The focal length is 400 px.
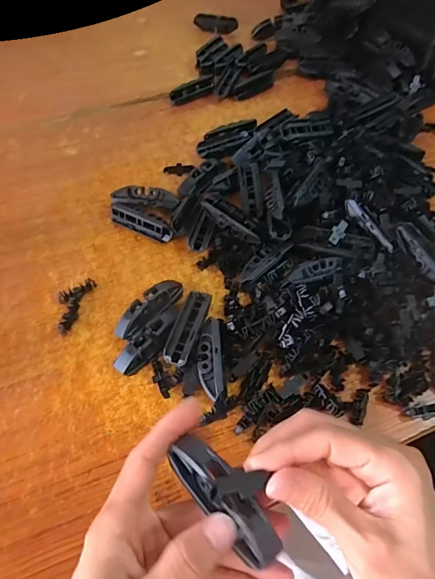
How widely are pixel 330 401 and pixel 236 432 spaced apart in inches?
3.02

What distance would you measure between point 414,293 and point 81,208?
13.65 inches

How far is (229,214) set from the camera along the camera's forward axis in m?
0.390

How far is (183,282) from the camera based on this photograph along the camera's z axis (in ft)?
1.271

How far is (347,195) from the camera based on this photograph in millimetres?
408

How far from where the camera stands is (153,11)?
694 millimetres

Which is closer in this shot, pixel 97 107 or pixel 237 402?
pixel 237 402

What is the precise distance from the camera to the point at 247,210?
423mm

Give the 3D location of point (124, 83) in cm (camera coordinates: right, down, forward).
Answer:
(-13.2, -29.3, 57.1)

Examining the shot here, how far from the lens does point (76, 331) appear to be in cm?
35.3

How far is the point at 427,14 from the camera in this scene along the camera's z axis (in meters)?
0.558

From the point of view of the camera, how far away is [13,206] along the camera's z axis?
1.418 feet

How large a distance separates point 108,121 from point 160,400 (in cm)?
37.8

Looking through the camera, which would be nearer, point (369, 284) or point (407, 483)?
point (407, 483)

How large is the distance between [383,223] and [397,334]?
114 millimetres

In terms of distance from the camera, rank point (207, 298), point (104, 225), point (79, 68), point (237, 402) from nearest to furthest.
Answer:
point (237, 402) → point (207, 298) → point (104, 225) → point (79, 68)

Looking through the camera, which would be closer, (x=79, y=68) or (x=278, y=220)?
(x=278, y=220)

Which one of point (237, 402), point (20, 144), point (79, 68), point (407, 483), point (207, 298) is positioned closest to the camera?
point (407, 483)

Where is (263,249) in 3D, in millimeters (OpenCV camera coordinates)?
(45, -39, 393)

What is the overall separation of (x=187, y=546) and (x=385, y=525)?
3.55 inches

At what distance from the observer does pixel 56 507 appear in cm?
27.8

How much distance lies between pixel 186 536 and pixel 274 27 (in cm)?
71.5

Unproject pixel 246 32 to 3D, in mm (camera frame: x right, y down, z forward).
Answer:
(47, -422, 660)
